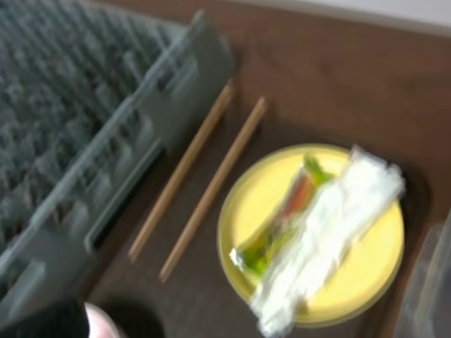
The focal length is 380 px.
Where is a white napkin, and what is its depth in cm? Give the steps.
Pixel: (356, 198)
Edges: (258, 316), (384, 161)
Size in the image = √((384 − 258)² + (316 − 161)²) = 200 px
Real size ≈ 19.4 cm
Depth = focal length × real size ÷ size in the image = 380 × 19.4 ÷ 200 = 36.9 cm
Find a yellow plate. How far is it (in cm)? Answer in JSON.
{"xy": [360, 280], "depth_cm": 35.9}
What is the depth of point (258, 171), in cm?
42.1
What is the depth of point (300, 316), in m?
0.35
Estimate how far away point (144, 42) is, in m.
0.50
